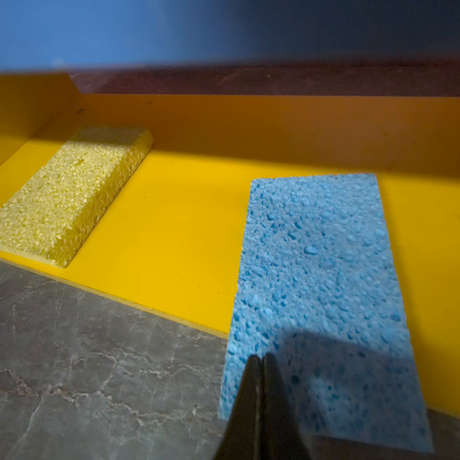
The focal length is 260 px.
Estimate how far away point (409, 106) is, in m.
0.198
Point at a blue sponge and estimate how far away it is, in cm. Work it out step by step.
Position in the image: (319, 278)
Edges: (324, 435), (363, 173)
Size in pixels = √((363 - 324)² + (435 - 173)²) = 265 px
Real size ≈ 11.9 cm
Depth = focal length × real size / size in pixels = 260 × 11.9 / 265 = 11.7 cm
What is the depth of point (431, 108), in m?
0.193
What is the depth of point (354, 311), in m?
0.111
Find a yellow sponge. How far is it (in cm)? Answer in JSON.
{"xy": [64, 194], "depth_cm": 18.8}
